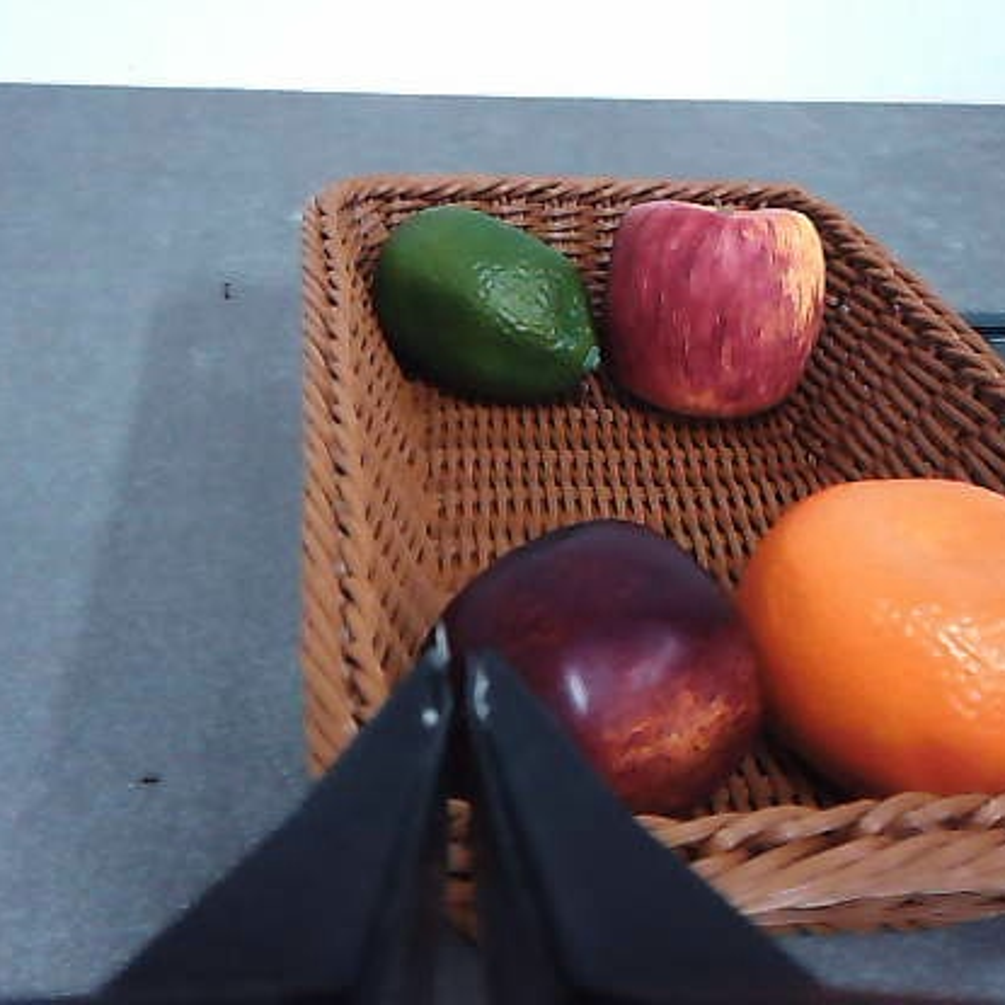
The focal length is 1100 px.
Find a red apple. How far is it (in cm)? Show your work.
Location: (710, 306)
Opposite edges: (609, 304), (822, 318)
Size in pixels = sqrt((822 - 609)^2 + (318 - 304)^2) = 213 px
Real size ≈ 6.6 cm
Depth = focal length * real size / size in pixels = 1100 * 6.6 / 213 = 34.1 cm
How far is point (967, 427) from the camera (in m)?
0.308
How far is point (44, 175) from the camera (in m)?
0.553
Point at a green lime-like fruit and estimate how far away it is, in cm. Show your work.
Location: (485, 301)
Opposite edges: (377, 263), (598, 356)
Size in pixels = sqrt((598 - 377)^2 + (356 - 263)^2) = 240 px
Real size ≈ 7.9 cm
Depth = focal length * real size / size in pixels = 1100 * 7.9 / 240 = 36.2 cm
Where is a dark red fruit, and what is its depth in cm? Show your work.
Location: (621, 655)
Opposite edges: (519, 551), (739, 758)
Size in pixels = sqrt((739 - 519)^2 + (758 - 551)^2) = 302 px
Real size ≈ 5.7 cm
Depth = focal length * real size / size in pixels = 1100 * 5.7 / 302 = 20.8 cm
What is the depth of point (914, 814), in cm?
17.7
